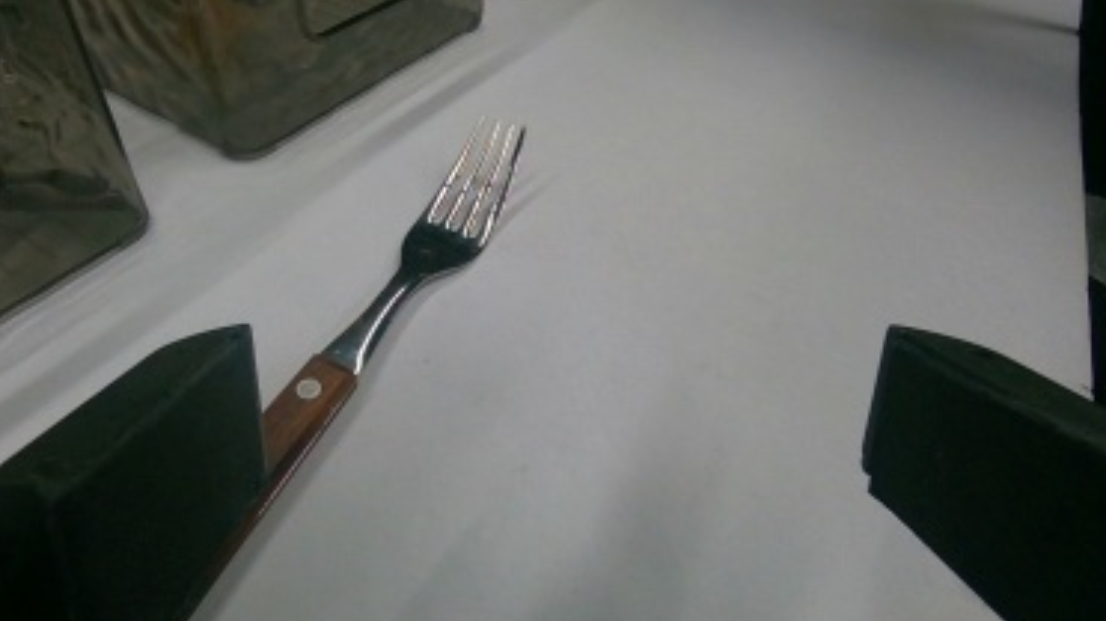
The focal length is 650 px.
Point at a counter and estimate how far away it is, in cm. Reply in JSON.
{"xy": [765, 173], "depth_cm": 25.0}
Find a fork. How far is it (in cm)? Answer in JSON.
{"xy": [447, 230], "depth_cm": 20.7}
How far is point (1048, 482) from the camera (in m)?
0.062
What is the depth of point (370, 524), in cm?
14.2
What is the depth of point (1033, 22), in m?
0.385
